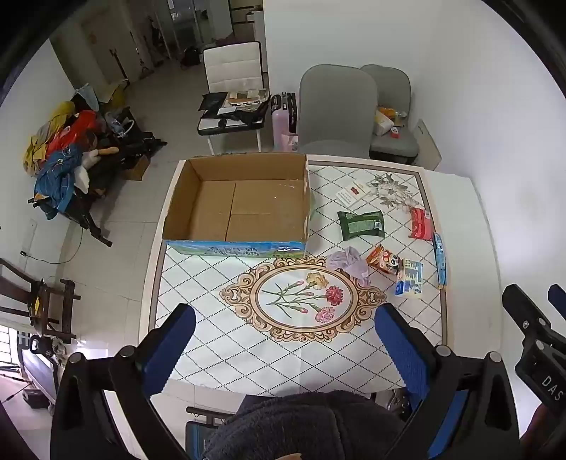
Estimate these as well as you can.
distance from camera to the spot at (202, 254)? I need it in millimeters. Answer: 532 millimeters
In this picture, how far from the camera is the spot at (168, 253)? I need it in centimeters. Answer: 54.6 centimeters
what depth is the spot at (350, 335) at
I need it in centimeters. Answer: 45.9 centimeters
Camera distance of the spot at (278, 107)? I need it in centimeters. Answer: 111.9 centimeters
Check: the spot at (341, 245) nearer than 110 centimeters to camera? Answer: yes
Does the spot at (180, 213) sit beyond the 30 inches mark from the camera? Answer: no
